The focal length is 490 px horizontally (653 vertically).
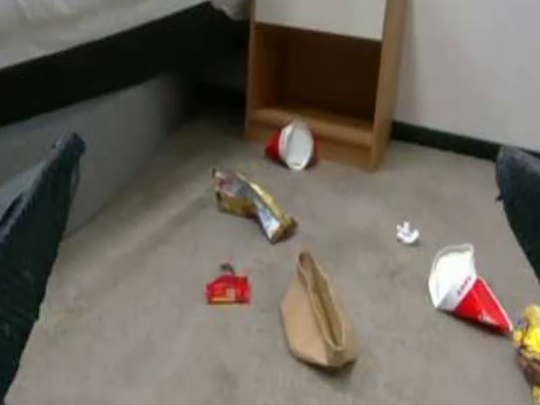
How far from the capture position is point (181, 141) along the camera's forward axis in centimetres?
136.6

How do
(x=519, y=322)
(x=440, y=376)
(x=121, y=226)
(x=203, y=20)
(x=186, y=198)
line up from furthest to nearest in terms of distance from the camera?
(x=203, y=20) > (x=186, y=198) > (x=121, y=226) > (x=519, y=322) > (x=440, y=376)

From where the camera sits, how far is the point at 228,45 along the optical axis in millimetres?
1366

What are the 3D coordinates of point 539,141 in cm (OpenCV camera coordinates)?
(76.9, -13.2, 141.0)

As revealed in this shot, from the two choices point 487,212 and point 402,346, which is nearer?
point 402,346

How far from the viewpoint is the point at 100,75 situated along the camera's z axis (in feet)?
3.032

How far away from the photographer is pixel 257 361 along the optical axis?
0.682m

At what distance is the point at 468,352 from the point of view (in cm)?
74.1

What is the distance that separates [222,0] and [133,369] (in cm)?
79.5

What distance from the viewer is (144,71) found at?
3.436ft

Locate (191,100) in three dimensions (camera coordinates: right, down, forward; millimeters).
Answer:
(-255, -251, 1580)

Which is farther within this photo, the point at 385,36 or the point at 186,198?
the point at 385,36

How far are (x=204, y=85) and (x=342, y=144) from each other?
1.889 ft

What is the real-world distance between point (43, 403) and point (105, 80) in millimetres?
508

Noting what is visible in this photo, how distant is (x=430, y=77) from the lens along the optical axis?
1.473 meters

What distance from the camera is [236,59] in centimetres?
162.6

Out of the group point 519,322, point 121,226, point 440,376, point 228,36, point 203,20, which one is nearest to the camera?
point 440,376

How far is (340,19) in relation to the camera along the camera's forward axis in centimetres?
122.3

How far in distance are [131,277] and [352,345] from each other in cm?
37.1

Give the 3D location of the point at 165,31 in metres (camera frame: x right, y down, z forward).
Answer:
(-0.232, -0.287, 1.071)

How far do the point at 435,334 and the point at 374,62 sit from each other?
0.775 m

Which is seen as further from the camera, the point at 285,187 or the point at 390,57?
the point at 390,57

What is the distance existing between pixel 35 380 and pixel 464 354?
0.594 meters
